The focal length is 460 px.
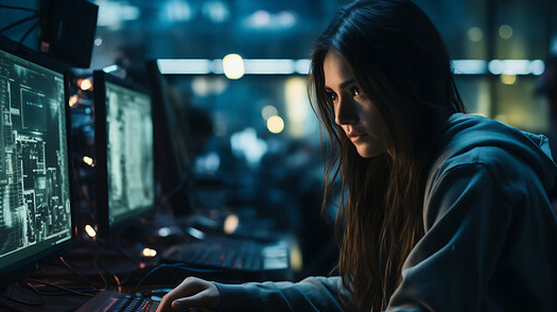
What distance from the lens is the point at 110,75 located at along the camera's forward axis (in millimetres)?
1137

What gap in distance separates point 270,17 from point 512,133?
15.5ft

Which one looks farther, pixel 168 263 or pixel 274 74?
pixel 274 74

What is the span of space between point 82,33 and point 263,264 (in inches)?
31.1

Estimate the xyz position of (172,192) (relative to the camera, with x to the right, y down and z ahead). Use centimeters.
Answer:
(-36, 13, 158)

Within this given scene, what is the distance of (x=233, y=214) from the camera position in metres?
2.34

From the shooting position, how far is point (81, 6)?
127 centimetres

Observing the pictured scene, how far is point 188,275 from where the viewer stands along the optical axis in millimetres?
974

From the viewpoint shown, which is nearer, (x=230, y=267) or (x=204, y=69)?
(x=230, y=267)

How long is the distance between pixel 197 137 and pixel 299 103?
2.99 metres

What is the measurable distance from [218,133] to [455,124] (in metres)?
5.06

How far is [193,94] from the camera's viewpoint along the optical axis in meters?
5.20

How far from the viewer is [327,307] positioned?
909mm

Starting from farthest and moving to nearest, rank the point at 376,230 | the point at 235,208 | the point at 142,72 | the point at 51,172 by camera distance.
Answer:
the point at 235,208 > the point at 142,72 > the point at 376,230 > the point at 51,172

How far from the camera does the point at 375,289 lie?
0.96 meters

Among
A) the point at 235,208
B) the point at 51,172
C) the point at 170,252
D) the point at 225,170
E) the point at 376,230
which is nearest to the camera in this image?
the point at 51,172

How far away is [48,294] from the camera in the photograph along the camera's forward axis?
35.0 inches

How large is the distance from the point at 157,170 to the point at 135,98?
30 centimetres

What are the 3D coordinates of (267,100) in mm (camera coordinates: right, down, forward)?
(-144, -759, 6330)

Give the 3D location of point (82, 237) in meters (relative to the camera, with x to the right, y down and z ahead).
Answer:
(-0.47, 0.20, 1.12)

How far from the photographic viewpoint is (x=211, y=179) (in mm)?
2683

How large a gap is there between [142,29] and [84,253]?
4300 mm
